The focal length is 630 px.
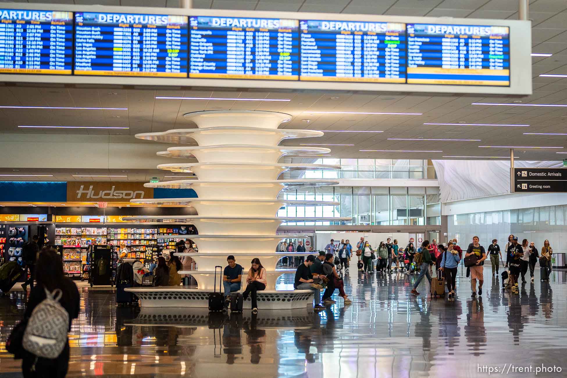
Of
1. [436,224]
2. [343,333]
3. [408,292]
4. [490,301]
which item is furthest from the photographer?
[436,224]

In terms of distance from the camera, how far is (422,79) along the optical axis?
5.79 meters

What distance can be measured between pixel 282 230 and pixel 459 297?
25.8 meters

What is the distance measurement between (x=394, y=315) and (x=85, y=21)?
8.71 metres

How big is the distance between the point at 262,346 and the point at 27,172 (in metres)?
13.0

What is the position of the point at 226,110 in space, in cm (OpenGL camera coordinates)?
(-120, 165, -1328)

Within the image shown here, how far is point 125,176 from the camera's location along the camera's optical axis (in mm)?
21922

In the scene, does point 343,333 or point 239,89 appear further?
point 343,333

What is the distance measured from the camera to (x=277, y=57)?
5.64 meters

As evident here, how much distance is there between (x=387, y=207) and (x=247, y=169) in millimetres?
32321

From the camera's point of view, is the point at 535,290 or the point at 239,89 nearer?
the point at 239,89

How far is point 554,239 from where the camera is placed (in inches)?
1297

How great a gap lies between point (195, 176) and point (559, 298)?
11260 millimetres

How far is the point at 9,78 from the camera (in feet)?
17.5

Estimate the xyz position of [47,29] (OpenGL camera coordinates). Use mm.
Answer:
(-2059, 1389, -5508)

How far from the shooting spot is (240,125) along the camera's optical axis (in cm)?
1332

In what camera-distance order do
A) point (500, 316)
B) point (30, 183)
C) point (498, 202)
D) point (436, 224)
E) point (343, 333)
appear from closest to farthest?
point (343, 333)
point (500, 316)
point (30, 183)
point (498, 202)
point (436, 224)

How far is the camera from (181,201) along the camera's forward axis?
13.2 m

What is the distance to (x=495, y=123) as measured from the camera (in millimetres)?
15781

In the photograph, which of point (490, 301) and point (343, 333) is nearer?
point (343, 333)

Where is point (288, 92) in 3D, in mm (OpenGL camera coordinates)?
(46, 874, -5691)

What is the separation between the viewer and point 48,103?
13.1m

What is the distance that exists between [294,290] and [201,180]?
3.04m
